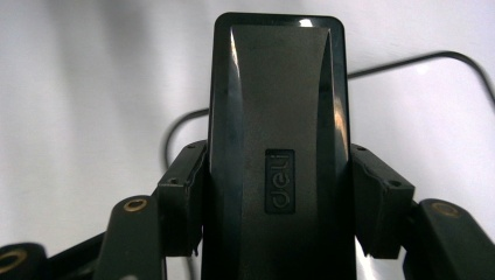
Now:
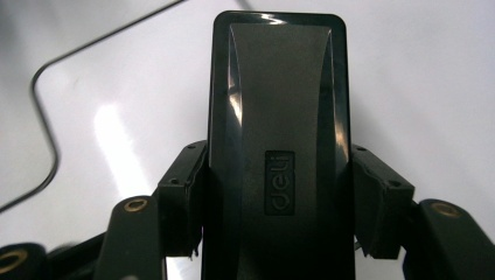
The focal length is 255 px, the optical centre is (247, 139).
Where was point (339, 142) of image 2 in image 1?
moved
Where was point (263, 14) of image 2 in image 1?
moved
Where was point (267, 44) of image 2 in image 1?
moved
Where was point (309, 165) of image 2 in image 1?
moved
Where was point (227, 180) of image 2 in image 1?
moved
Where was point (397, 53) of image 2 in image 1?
out of view
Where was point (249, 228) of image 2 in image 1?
moved
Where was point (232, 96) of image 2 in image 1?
moved
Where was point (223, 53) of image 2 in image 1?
moved
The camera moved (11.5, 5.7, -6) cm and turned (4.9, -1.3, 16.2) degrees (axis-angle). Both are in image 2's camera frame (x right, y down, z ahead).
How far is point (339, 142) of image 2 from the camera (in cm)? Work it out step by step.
In image 1: it moved, so can't triangulate
Estimated depth ≈ 7.7 cm
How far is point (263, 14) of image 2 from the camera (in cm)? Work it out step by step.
In image 1: it moved, so can't triangulate
Estimated depth ≈ 8.3 cm
